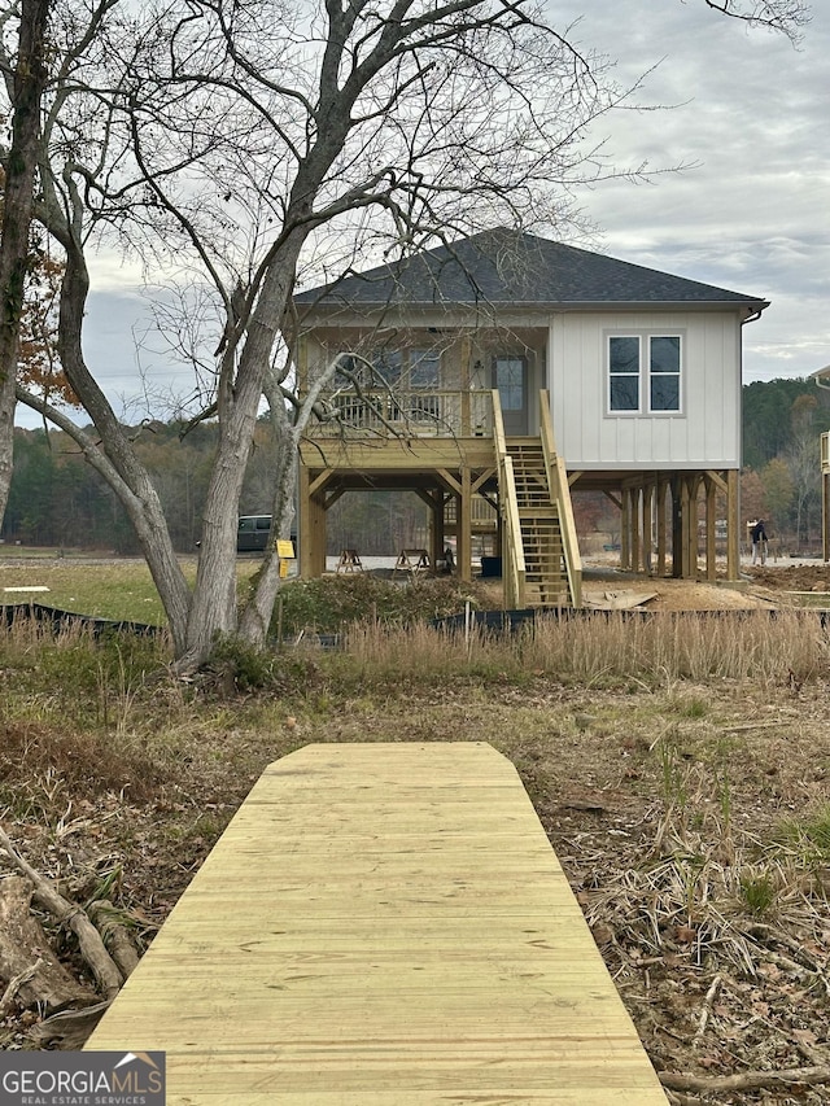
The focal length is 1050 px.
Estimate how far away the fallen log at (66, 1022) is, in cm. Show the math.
Opposite edges: (32, 1031), (104, 1013)
Physical size ~ 21.2 cm
Size in pixels = sqrt((104 - 32)**2 + (1031 - 1013)**2) = 74 px
Distance = focal length * physical size / size in pixels = 1050 * 21.2 / 74 = 300.8 cm
